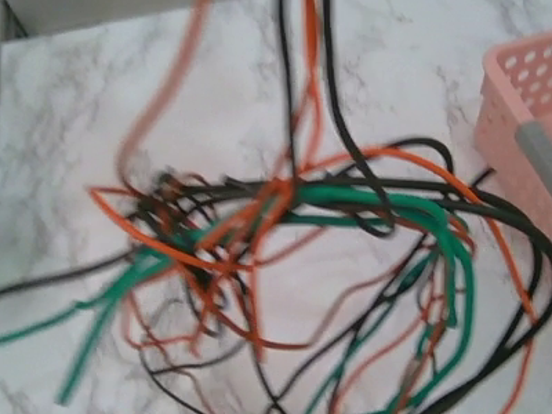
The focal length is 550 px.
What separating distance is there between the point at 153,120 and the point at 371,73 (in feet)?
0.614

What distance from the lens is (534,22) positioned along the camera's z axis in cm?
48.9

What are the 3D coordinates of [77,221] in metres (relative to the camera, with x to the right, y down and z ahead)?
(-0.145, 0.011, 0.410)

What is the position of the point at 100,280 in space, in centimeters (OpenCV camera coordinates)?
(-12.1, 5.1, 38.1)

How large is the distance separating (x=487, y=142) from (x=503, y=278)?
0.329ft

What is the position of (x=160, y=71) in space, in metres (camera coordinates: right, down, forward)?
(-0.100, -0.118, 0.492)

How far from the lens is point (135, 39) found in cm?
51.8

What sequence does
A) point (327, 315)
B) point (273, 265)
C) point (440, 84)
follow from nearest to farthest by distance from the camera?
1. point (327, 315)
2. point (273, 265)
3. point (440, 84)

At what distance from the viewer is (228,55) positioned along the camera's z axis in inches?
19.51

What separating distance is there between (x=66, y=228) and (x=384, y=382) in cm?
25.1

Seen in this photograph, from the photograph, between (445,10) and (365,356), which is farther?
(445,10)

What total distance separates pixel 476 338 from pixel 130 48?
38.6cm

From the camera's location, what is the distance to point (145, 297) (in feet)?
1.213

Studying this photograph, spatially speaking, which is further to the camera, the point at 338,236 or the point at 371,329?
the point at 338,236

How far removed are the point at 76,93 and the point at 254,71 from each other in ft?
0.503

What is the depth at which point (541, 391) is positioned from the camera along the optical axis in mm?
311

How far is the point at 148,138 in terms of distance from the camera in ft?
1.474

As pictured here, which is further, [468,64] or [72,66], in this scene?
[72,66]

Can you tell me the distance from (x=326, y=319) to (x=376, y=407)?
6.4cm

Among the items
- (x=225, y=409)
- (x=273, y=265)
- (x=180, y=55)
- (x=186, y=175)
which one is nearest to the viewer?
(x=225, y=409)

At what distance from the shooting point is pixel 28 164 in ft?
1.459

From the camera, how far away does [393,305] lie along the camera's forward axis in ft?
1.148

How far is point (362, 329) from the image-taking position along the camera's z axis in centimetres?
34.3
